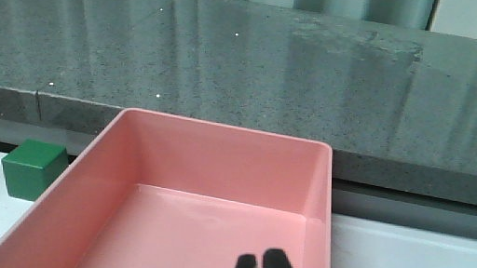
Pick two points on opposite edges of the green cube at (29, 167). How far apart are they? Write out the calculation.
Actual size: about 7.1 cm
Edge pixels: (7, 191), (52, 144)
Size in the image = sqrt((52 - 7)^2 + (191 - 144)^2) = 65 px
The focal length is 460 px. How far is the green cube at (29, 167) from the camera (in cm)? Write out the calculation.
Distance from the camera = focal length * actual size / size in the image = 460 * 7.1 / 65 = 50.2 cm
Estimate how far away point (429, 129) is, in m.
0.601
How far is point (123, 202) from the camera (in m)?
0.530
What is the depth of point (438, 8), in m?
1.049
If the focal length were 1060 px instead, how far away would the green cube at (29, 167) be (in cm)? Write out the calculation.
Distance from the camera = focal length * actual size / size in the image = 1060 * 7.1 / 65 = 115.8 cm
